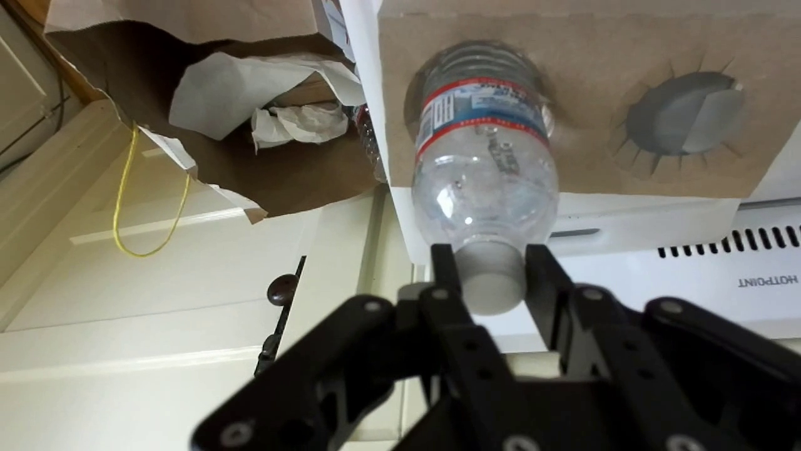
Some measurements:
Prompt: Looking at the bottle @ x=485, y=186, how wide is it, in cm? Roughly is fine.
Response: 6 cm

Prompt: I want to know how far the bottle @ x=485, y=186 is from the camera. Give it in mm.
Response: 171 mm

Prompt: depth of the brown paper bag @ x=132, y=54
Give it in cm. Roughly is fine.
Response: 46 cm

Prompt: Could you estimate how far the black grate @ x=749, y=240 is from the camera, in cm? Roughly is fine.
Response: 42 cm

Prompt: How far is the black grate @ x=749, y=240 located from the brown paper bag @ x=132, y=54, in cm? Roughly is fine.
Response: 62 cm

